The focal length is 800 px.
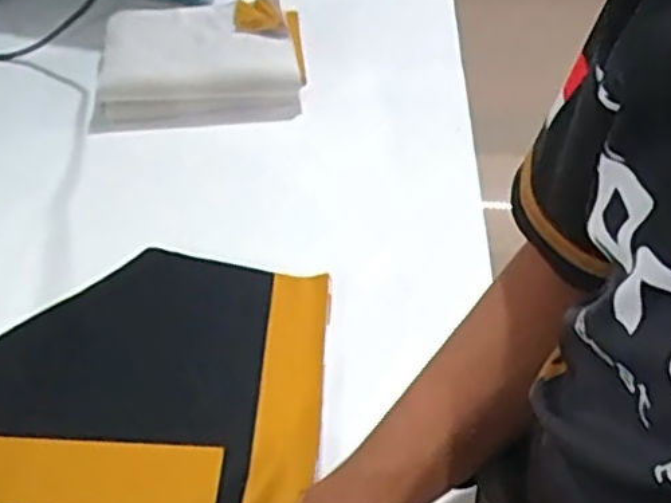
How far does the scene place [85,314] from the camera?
0.662 m

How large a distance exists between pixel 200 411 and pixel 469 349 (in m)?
0.320

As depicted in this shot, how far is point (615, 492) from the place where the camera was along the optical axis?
271 millimetres

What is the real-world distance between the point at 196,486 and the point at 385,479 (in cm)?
15.7

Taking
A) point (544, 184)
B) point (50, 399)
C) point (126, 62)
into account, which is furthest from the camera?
point (126, 62)

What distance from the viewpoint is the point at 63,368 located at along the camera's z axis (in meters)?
0.654

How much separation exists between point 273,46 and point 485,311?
18.84 inches

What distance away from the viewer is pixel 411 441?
45.2 centimetres

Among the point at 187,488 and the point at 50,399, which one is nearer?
the point at 187,488

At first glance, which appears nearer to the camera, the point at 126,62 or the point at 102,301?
the point at 102,301

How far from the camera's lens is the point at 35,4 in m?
1.003

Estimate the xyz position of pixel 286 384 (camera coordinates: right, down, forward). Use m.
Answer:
(-0.037, 0.099, 0.593)

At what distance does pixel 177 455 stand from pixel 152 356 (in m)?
0.156

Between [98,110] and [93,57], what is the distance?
20.0cm

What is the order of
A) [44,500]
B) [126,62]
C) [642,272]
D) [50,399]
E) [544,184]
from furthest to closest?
[126,62], [50,399], [44,500], [544,184], [642,272]

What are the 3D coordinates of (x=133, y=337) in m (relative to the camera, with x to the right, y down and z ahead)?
(-0.174, 0.074, 0.684)

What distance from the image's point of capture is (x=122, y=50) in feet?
2.737

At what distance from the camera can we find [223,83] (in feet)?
2.712

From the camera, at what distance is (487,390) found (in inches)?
17.87

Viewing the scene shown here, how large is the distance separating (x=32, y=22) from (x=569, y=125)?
31.39 inches

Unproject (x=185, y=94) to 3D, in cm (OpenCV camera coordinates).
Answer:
(-15.4, -16.2, 82.4)

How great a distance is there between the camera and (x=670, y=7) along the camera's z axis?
9.52 inches

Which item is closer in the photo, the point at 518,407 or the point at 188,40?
the point at 518,407
